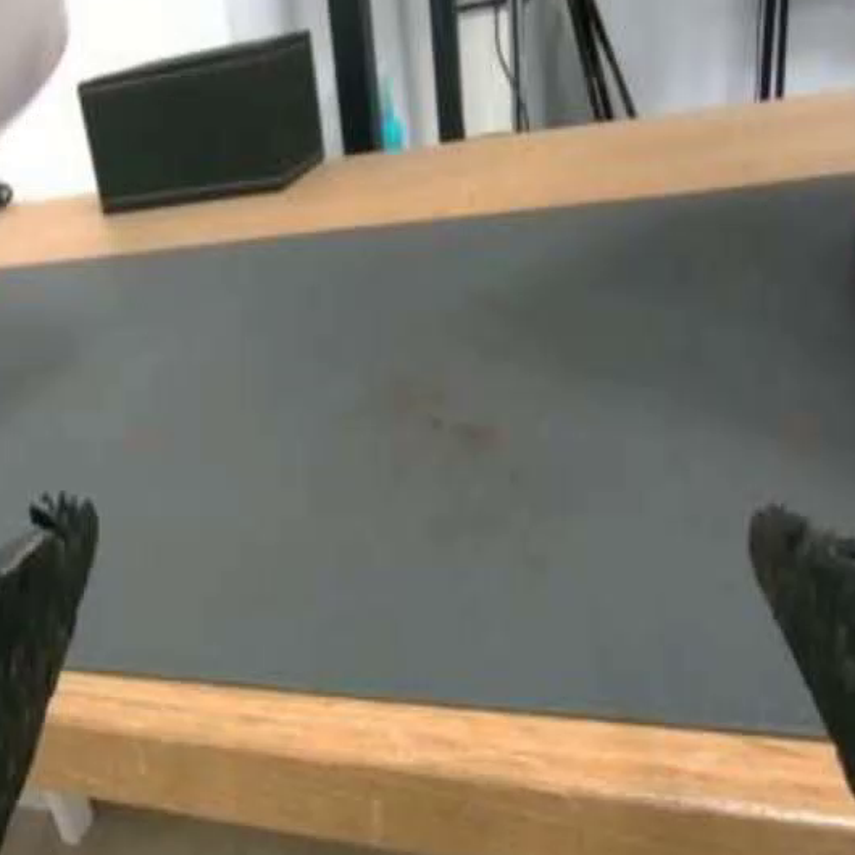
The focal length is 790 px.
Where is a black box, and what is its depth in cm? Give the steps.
Position in the image: (218, 123)
Edges: (92, 151), (316, 104)
Apparent size = sqrt((316 - 92)^2 + (151 - 104)^2) = 229 px
True size: about 22.4 cm
Depth = focal length * true size / apparent size = 790 * 22.4 / 229 = 77.3 cm
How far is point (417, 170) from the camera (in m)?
0.706
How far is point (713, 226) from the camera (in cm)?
44.9
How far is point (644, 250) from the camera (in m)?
0.442
